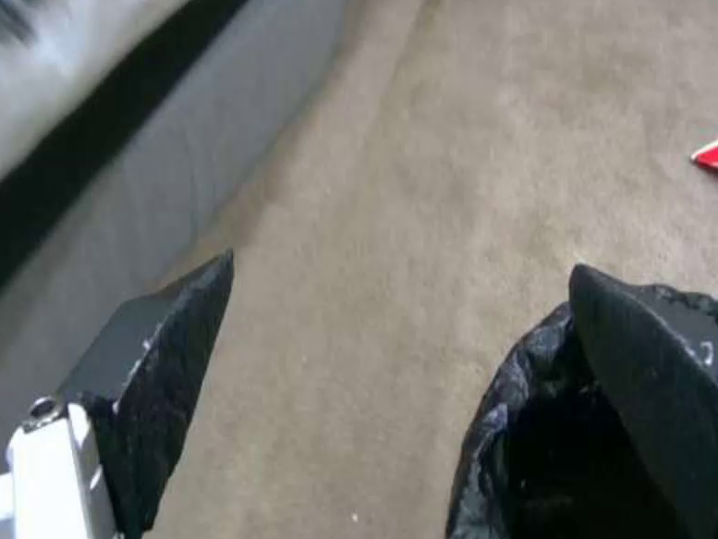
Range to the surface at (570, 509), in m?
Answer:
The camera is 0.347 m from the surface at (570, 509).
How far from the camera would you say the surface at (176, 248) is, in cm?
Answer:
Looks like 60.0 cm.
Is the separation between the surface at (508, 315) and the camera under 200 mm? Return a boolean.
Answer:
False
